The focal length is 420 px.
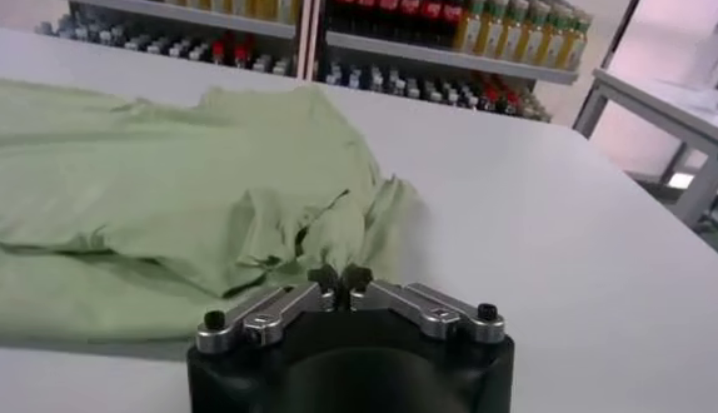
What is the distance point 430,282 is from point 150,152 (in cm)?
27.0

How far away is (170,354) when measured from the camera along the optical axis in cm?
21.7

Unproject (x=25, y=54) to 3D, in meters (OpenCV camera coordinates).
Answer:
(-0.431, -0.196, 0.526)

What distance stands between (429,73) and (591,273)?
1.440m

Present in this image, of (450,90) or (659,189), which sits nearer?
(450,90)

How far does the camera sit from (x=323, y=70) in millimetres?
1436

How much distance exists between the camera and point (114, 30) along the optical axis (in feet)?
4.658

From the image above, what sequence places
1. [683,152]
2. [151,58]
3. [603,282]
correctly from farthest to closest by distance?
[683,152] > [151,58] > [603,282]

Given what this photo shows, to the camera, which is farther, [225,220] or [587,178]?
[587,178]

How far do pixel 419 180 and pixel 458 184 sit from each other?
42mm

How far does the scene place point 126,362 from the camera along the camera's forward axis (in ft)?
0.677

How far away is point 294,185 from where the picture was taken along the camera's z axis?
1.168 ft

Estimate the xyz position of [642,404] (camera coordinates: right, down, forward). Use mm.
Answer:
(165, 116, 241)

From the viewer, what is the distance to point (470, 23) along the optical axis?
136.1 cm

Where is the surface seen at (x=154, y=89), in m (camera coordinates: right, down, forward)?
(-0.252, -0.144, 0.506)

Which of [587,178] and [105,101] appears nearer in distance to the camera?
[105,101]

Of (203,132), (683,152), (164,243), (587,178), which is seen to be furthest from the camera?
(683,152)

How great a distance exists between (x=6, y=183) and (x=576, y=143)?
670 millimetres

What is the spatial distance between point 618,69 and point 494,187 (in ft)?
6.778

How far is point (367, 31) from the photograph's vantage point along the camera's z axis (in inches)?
54.02

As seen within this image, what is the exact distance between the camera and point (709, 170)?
893 millimetres

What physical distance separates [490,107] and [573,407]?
4.555ft

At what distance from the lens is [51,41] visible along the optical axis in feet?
1.918
